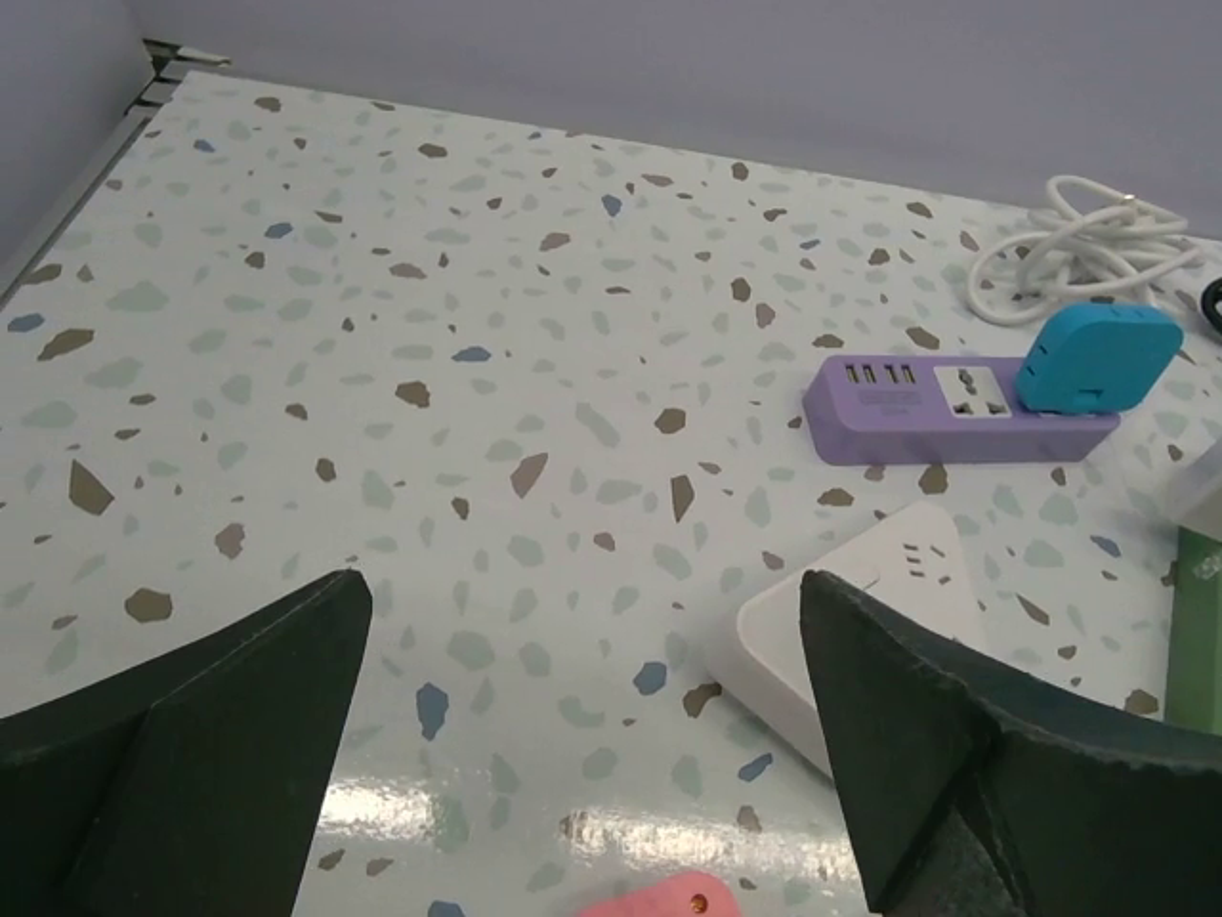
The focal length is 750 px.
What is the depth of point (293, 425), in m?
0.353
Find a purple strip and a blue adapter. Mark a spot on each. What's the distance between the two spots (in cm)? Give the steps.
Purple strip: at (946, 405), depth: about 37.3 cm
Blue adapter: at (1093, 356), depth: about 34.9 cm
Gap in the image plane: about 6.4 cm
Depth gap = 37.3 - 34.9 = 2.4 cm
Straight-line distance = sqrt(gap in the image plane^2 + depth gap^2) = sqrt(6.4^2 + 2.4^2) = 6.8 cm
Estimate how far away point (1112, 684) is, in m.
0.333
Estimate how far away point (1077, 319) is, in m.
0.340
